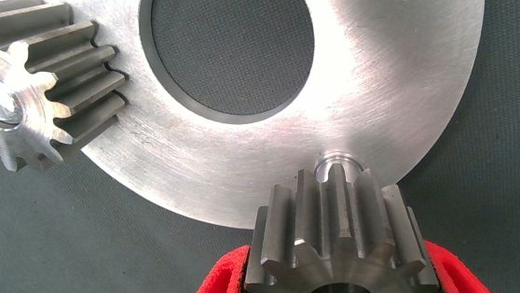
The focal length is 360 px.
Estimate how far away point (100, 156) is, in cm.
12.2
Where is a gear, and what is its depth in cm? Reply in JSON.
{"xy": [59, 100], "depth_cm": 8.4}
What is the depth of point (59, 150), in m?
0.091
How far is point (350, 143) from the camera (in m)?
0.111
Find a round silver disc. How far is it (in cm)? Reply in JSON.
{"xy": [394, 3], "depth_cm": 9.0}
